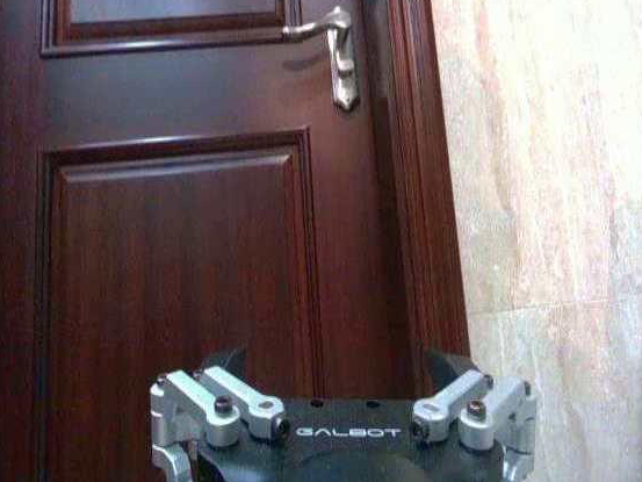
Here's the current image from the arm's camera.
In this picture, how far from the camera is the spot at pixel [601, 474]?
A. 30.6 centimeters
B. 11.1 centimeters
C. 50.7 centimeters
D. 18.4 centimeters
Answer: C.
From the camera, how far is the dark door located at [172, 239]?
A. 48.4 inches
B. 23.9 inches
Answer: B.
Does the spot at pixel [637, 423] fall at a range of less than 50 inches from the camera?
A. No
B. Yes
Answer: B.
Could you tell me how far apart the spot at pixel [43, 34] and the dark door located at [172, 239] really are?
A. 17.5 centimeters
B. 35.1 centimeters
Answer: B.
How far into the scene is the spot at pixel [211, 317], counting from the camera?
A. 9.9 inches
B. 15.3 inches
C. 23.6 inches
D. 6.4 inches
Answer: C.
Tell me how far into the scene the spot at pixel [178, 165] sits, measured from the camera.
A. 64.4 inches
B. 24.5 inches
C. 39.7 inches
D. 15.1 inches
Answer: B.
